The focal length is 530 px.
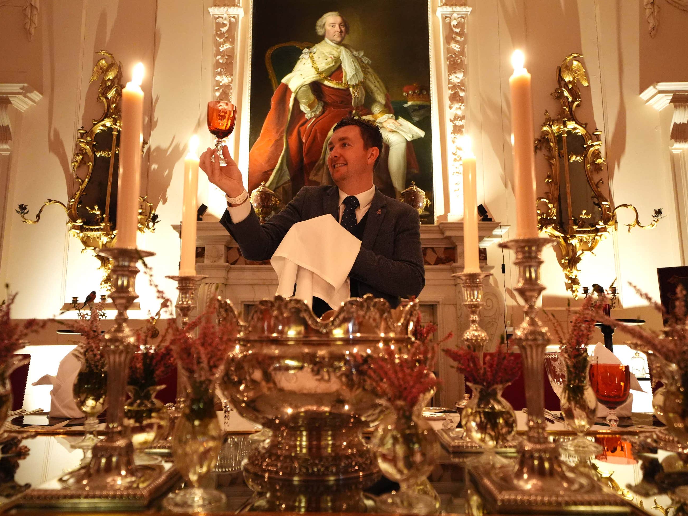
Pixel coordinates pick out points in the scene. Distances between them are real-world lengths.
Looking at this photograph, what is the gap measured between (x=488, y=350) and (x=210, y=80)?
3.11m

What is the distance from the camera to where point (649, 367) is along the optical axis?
1410mm

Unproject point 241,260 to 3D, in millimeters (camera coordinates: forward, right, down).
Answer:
(4070, -779, 16)

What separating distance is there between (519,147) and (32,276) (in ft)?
14.3

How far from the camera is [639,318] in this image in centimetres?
395

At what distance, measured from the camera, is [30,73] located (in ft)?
14.5

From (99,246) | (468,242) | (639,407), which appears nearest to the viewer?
(468,242)

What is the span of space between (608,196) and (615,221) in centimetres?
23

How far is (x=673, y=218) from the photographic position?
4.17m

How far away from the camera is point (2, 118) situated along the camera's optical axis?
4262 mm

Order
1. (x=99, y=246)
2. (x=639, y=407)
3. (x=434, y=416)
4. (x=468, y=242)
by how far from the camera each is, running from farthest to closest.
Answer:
(x=99, y=246), (x=639, y=407), (x=434, y=416), (x=468, y=242)

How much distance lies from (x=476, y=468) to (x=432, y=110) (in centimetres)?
390

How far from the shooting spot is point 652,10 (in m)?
4.37

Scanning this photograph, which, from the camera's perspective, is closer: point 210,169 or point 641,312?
point 210,169

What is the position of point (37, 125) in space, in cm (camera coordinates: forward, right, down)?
(440, -252, -109)

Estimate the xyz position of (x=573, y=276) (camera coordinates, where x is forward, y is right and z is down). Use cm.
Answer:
(405, 175, 14)

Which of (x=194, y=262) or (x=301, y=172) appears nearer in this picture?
(x=194, y=262)

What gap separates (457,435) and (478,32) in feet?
13.7

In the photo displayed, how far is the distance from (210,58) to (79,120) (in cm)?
119

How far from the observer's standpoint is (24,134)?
4.39 m

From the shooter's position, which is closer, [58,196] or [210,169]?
[210,169]

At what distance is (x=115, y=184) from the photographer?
4.22 metres

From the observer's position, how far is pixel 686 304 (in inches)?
97.6
